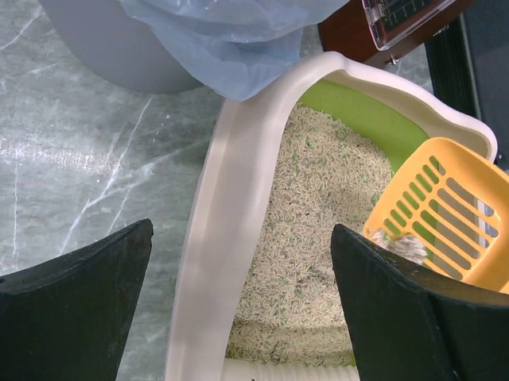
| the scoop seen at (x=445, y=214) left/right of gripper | right |
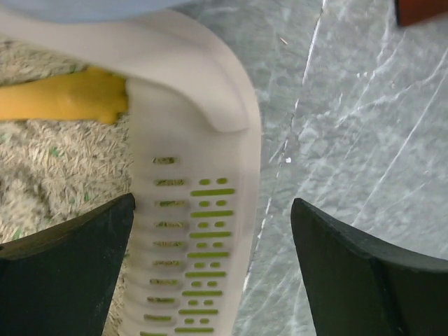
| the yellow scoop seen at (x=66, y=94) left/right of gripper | left |
